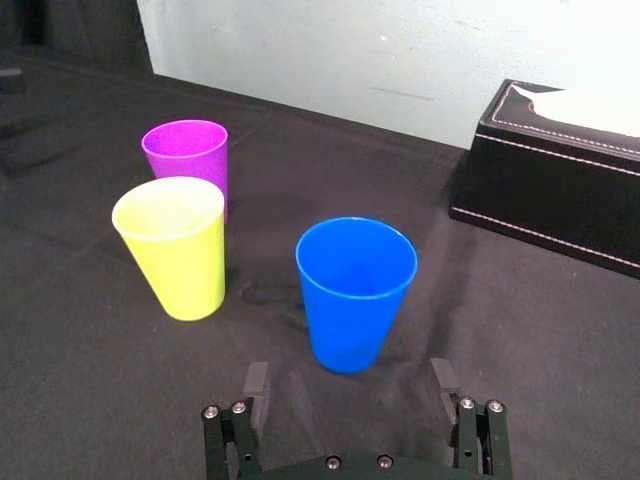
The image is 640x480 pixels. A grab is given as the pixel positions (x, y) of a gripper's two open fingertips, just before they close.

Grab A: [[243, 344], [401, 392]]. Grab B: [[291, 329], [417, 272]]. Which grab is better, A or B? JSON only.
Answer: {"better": "B", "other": "misses"}

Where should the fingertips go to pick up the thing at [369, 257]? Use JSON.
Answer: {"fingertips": [[279, 280], [427, 300]]}

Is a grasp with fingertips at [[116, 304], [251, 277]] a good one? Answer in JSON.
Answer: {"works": false, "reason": "slips"}

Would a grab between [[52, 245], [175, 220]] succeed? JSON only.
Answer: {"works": false, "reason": "finger_hits_object"}

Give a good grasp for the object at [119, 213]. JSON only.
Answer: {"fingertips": [[108, 260], [244, 227]]}

